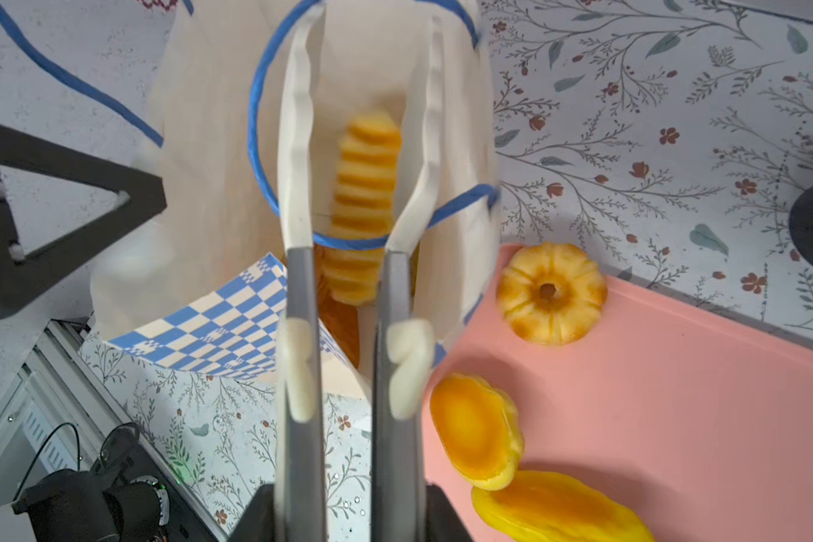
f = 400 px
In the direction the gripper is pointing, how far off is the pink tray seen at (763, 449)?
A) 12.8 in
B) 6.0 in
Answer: B)
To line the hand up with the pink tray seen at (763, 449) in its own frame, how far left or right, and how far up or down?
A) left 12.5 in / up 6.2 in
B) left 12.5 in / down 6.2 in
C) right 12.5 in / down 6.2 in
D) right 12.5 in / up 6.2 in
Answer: C)
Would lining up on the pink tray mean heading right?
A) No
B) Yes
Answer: B)
